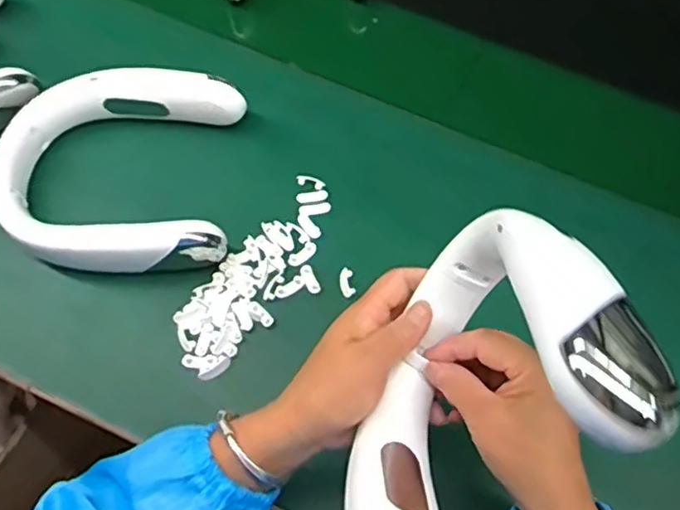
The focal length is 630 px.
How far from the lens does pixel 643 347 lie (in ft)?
0.788

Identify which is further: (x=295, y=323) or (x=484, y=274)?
(x=295, y=323)

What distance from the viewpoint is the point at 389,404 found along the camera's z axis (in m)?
0.396

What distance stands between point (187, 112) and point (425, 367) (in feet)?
1.293

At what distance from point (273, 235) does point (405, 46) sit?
1.028 ft

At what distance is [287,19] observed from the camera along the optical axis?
2.654 ft

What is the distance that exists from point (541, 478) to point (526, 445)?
2.0 centimetres

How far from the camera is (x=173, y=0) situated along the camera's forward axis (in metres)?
0.824

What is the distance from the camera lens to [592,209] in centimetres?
65.0

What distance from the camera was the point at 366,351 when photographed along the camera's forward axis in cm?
38.4

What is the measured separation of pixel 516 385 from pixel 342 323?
4.46 inches

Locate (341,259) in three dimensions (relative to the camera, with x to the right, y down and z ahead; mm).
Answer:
(4, 5, 601)

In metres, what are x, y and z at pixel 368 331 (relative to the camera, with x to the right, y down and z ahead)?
(0.019, 0.048, 0.396)

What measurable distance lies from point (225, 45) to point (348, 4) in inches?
6.52

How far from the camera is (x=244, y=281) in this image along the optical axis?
0.585m

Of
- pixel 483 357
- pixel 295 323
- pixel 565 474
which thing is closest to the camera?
pixel 565 474

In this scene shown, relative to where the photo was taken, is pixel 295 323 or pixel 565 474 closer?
pixel 565 474

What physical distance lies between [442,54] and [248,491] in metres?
0.543

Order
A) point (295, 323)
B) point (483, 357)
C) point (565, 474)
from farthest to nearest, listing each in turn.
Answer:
point (295, 323) → point (483, 357) → point (565, 474)

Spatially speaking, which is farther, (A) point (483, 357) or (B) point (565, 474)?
(A) point (483, 357)

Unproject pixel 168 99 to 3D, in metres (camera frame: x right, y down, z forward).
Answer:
(-0.165, -0.152, 0.658)

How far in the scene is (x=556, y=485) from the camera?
343mm

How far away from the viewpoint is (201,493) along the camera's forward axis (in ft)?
1.283
